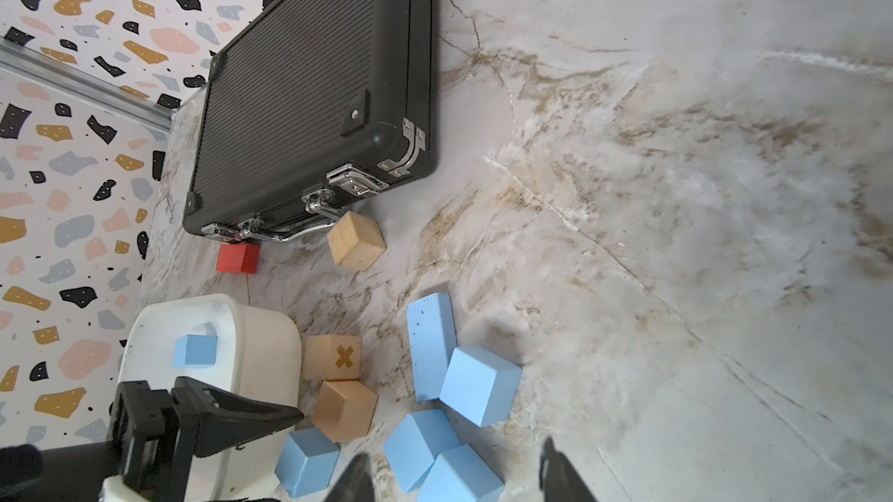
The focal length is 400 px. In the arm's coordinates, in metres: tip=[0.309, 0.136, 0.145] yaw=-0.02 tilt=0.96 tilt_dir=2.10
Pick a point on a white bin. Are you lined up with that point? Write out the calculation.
White bin: pixel (263, 339)
Where the gripper would land, going straight down: (620, 430)
Gap right in the image ~ -0.258 m
Gap up in the image ~ 0.051 m
Image right, in the arm's axes = (cos(yaw), sin(yaw)) = (cos(-0.02), sin(-0.02)) = (1.000, -0.020)
Image up, in the arm's axes = (-sin(yaw), cos(yaw)) = (0.020, 1.000)
Move = gap right * image right + gap up * image up = -0.258 * (1.000, -0.020) + 0.051 * (0.020, 1.000) = (-0.257, 0.056) m
New position = tip + move = (0.309, 0.136) + (-0.257, 0.056) = (0.052, 0.192) m
Length of the move = sqrt((-0.257)**2 + 0.056**2) = 0.263 m
Lined up (within 0.02 m)? 0.263 >= 0.02, so no
